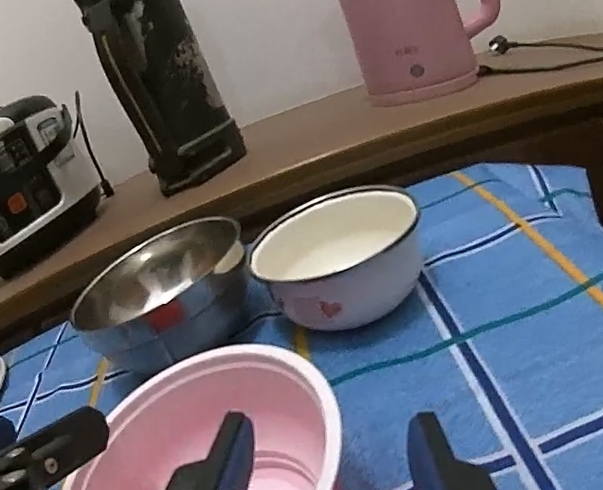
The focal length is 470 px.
Question: How far is the spot at pixel x=108, y=306 from where the picture was taken?
Answer: about 0.314 m

Question: Is it more than 0.2 m from the camera to the spot at pixel x=374, y=15?
Answer: yes

Question: The spot at pixel x=521, y=456 and the spot at pixel x=576, y=56: how much farther off is the second one?
Answer: about 0.367 m

Question: For the spot at pixel x=325, y=164 and the spot at pixel x=32, y=206, which is farther from the camera?
Answer: the spot at pixel x=32, y=206

Question: What is the distance between the camera and the spot at pixel x=456, y=178?
Answer: about 0.382 m

